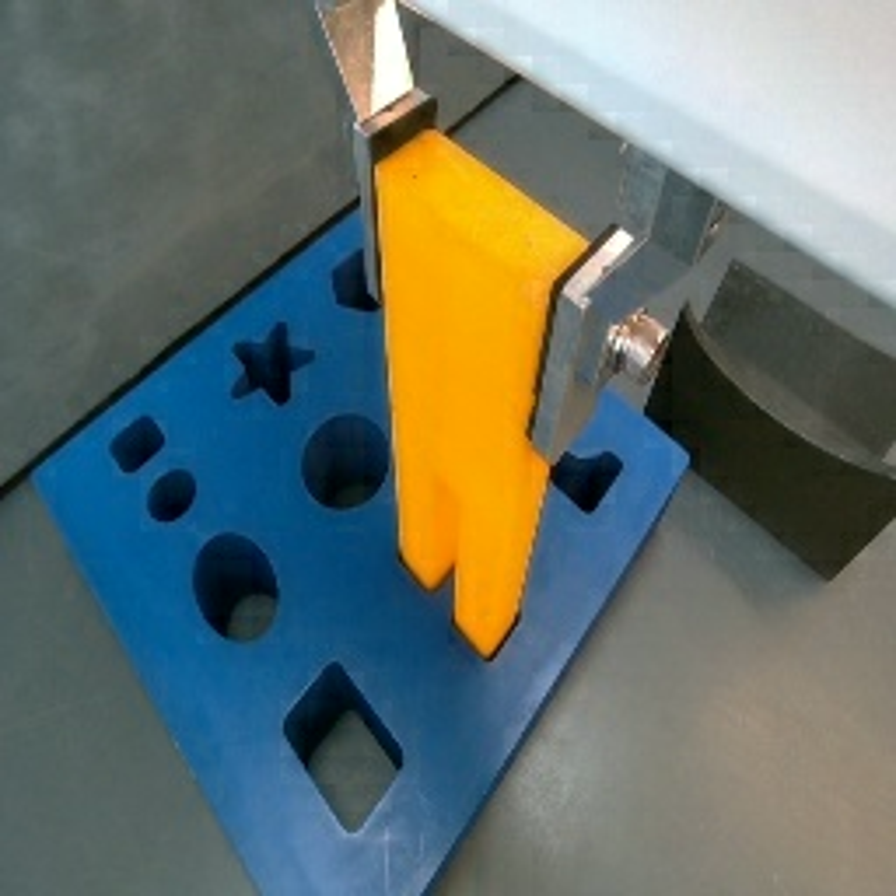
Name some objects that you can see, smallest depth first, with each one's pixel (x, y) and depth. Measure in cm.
- blue shape sorting board: [232, 516]; 25.1 cm
- black curved block: [792, 418]; 33.6 cm

